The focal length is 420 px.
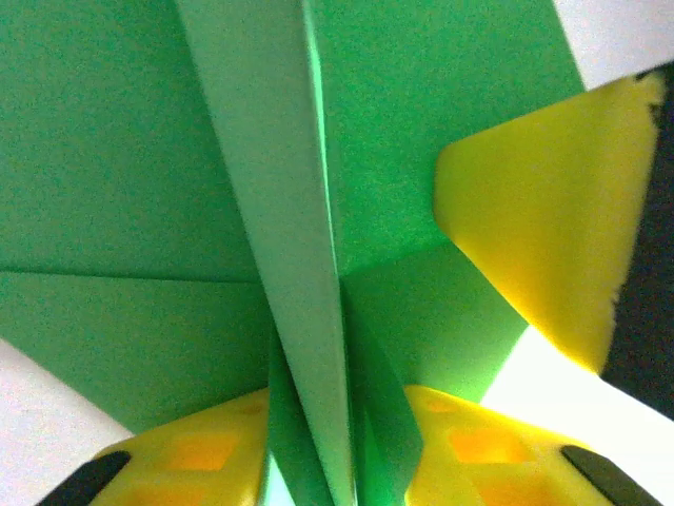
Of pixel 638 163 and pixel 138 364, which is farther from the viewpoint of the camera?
pixel 138 364

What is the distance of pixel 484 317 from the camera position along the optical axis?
0.322 feet

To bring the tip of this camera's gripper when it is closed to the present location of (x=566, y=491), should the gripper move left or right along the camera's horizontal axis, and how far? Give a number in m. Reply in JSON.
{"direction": "right", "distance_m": 0.028}

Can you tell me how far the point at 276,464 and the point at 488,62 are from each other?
8.6cm

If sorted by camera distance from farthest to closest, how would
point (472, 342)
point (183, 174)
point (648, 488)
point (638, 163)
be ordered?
point (648, 488)
point (472, 342)
point (183, 174)
point (638, 163)

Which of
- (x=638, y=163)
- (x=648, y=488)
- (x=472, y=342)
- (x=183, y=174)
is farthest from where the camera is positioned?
(x=648, y=488)

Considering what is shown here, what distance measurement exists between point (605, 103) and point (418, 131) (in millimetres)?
41

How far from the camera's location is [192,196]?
0.078 meters

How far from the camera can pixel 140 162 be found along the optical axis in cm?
7.3

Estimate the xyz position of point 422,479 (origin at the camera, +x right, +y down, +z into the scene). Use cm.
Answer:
(1.3, 3.4, 6.1)

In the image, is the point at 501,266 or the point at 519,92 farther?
the point at 519,92

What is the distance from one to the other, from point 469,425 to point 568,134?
0.049 metres

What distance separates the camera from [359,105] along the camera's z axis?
7.7 cm

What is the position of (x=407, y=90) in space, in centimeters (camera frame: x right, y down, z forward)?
(1.3, -3.1, 7.8)

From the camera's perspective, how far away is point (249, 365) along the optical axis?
91 mm

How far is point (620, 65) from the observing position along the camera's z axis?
107 mm

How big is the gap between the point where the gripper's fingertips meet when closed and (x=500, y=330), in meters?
0.042

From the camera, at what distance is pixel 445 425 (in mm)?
71

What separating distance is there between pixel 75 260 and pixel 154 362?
1.00 inches

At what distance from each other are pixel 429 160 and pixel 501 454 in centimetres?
5.6

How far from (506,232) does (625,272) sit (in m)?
0.017

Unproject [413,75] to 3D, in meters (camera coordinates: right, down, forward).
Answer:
(0.014, -0.033, 0.078)

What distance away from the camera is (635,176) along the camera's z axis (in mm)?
43

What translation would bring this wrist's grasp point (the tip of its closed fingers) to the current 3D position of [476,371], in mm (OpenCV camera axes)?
(33, -6, 8)

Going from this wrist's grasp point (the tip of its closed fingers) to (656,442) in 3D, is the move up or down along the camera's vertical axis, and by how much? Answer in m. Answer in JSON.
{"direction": "down", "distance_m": 0.040}

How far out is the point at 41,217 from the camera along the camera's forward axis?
73mm
